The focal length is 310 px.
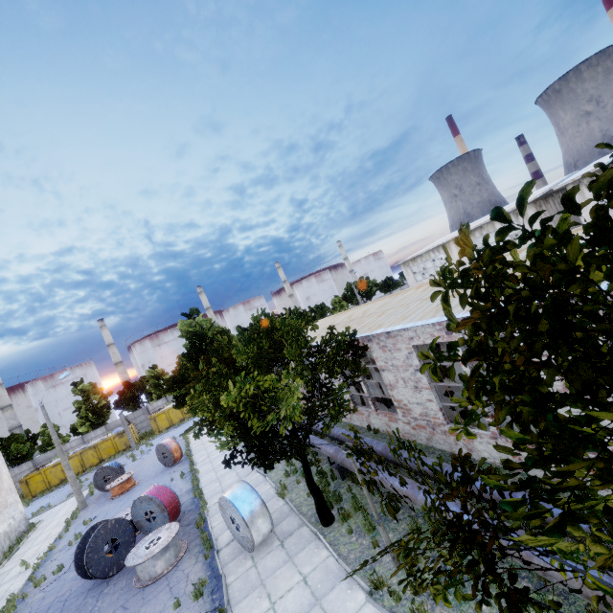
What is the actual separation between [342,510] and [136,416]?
46260 mm

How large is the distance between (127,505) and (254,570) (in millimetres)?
15292

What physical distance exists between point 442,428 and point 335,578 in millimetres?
5952

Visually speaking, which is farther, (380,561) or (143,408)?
(143,408)

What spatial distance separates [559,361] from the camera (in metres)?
2.29

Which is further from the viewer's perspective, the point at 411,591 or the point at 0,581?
the point at 0,581

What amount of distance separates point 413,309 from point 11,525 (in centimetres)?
3192

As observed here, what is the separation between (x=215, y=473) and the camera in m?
19.2

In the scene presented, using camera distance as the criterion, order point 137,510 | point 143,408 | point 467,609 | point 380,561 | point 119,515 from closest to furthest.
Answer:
point 467,609
point 380,561
point 137,510
point 119,515
point 143,408

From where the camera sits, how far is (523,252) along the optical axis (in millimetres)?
11766

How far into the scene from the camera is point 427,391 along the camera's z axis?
37.0 feet

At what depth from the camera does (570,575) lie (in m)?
5.03

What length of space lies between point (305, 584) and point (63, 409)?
3137 inches

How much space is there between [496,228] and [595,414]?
107 ft

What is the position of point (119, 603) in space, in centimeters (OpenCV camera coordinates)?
(-674, 1070, 1103)

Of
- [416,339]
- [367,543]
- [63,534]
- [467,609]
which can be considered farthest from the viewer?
[63,534]

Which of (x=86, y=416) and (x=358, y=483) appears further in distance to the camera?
(x=86, y=416)

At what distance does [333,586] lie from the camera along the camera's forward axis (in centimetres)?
806

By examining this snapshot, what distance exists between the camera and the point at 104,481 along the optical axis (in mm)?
25172

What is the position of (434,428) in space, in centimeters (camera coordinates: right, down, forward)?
(489, 467, 1172)

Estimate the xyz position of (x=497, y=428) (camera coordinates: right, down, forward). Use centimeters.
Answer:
(581, 371, 932)

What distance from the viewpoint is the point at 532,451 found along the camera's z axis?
1.48 meters

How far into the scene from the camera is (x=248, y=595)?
8961 mm
